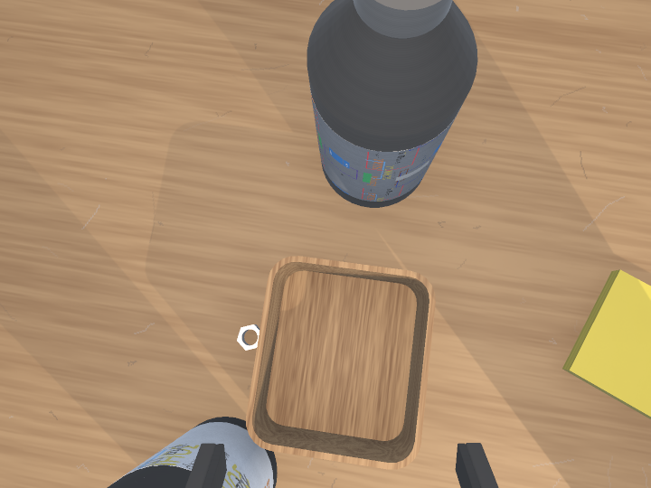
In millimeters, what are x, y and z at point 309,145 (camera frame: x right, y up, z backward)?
(-9, 59, -290)

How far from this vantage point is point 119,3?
0.310m

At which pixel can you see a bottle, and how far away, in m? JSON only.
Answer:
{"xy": [386, 91], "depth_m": 0.161}

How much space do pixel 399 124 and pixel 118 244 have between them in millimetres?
192

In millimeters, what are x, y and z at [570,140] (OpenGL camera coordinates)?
(144, 61, -284)

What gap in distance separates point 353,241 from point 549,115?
0.139 m

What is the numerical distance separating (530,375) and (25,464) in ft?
0.924

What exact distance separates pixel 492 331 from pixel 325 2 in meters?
0.224

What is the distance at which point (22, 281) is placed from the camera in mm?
283

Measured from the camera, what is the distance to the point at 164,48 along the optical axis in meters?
0.304

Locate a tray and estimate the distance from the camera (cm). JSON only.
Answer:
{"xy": [342, 362], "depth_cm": 26.5}

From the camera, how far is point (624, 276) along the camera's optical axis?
26.1cm

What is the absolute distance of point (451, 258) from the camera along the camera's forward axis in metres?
0.275

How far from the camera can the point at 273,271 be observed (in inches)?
9.20

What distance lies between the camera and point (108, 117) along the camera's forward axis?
29.8 centimetres

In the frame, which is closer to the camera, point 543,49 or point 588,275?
point 588,275

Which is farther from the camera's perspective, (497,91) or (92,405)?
(497,91)

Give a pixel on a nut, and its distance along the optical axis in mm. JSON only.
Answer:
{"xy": [242, 333], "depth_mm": 267}

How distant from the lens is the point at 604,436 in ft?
0.842

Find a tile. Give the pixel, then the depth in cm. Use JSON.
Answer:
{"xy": [617, 343], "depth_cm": 25.6}
